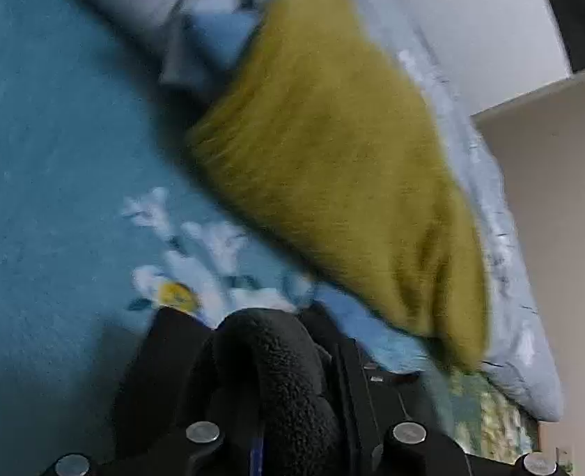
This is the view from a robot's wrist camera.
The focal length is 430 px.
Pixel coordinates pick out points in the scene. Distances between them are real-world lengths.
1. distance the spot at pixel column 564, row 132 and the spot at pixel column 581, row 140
Roughly 0.5 ft.
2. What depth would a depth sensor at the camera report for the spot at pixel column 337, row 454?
Roughly 0.3 ft.
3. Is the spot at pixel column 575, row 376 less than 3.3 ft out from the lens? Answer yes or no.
No.
